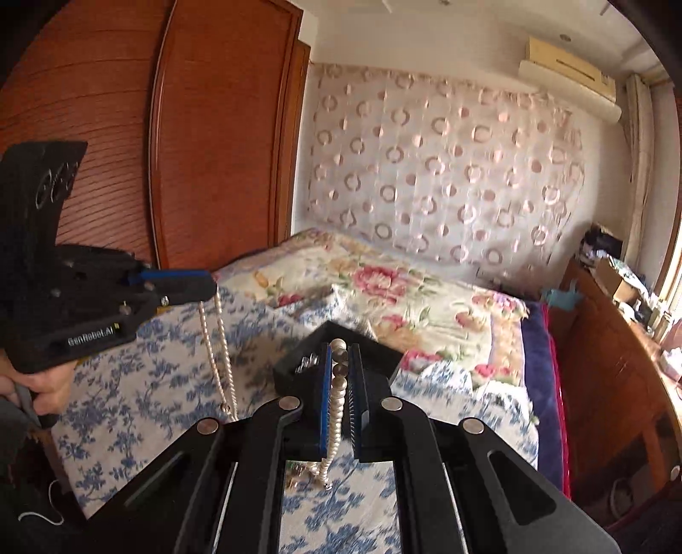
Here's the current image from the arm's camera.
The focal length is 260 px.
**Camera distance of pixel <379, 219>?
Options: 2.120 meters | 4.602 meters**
2.120 meters

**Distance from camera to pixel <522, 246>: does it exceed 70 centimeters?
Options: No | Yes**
Yes

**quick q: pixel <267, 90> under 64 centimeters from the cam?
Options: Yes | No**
No

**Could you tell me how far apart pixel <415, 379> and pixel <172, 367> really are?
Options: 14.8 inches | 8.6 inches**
14.8 inches

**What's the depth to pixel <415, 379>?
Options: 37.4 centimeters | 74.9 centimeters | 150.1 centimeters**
37.4 centimeters

